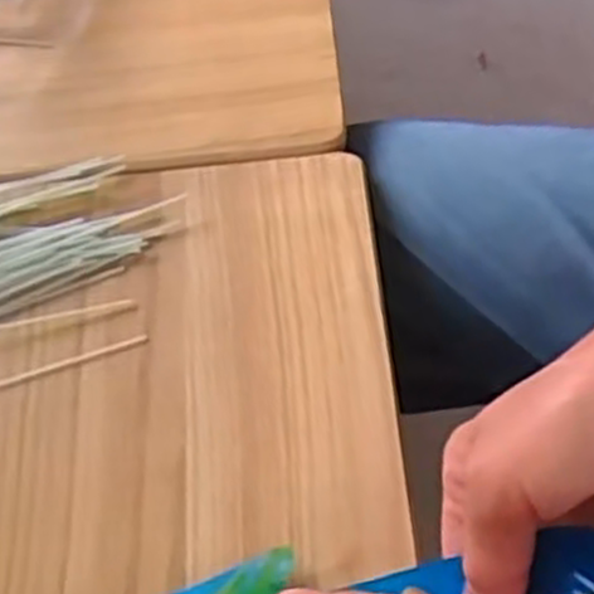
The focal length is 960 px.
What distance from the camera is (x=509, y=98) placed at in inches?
44.51

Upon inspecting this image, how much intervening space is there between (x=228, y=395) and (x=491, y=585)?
13.1cm

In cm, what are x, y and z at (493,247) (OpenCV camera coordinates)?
(9.2, -2.3, 44.6)

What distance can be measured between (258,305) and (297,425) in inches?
2.29

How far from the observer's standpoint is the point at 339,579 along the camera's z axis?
1.222 ft

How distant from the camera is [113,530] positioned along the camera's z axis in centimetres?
39.2

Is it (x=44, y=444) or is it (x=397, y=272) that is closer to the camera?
(x=44, y=444)

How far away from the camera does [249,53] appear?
48.1cm

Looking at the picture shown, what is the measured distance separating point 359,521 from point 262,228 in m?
0.139

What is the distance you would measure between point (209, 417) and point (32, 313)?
0.093 m

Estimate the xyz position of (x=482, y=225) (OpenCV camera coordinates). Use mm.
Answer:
(87, -33, 447)

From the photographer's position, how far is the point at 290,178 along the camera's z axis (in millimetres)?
454

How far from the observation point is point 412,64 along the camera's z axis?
3.620ft

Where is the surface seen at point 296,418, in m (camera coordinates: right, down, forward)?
(0.000, 0.048, 0.399)

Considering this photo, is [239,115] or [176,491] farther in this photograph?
[239,115]

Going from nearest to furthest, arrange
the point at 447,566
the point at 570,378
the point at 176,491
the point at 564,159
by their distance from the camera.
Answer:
the point at 570,378 → the point at 447,566 → the point at 176,491 → the point at 564,159

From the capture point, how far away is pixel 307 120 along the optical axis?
0.460 m

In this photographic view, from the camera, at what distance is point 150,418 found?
408 millimetres

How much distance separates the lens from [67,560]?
1.274ft

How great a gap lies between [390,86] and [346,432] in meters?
0.773

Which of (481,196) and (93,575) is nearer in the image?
(93,575)

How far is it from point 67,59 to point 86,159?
71 mm

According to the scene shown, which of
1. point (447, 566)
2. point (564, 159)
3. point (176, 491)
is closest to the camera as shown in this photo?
point (447, 566)
